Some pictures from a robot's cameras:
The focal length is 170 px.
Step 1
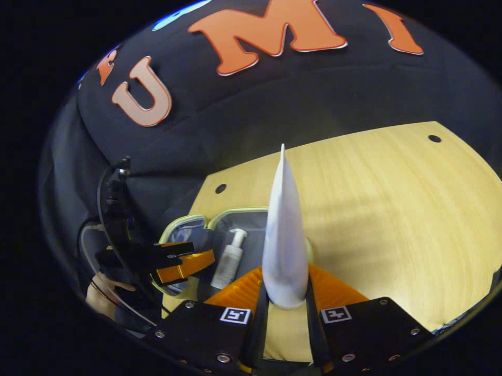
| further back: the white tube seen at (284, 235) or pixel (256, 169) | pixel (256, 169) |
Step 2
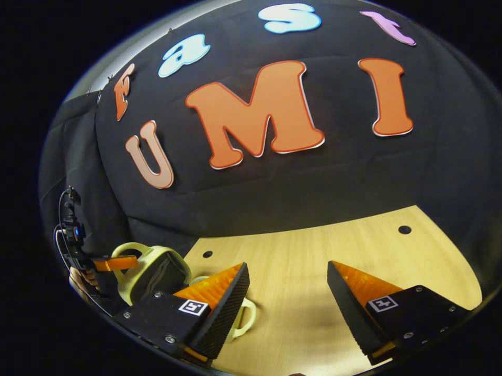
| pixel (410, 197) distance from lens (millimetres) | 436 |
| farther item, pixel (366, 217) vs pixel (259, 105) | pixel (366, 217) |
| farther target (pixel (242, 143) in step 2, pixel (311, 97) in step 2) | pixel (242, 143) in step 2 |
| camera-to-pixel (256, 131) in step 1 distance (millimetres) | 536 |
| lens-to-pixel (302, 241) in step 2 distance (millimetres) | 591 |
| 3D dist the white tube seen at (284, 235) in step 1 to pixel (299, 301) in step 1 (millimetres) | 58 |
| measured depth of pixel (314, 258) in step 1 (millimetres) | 311 |
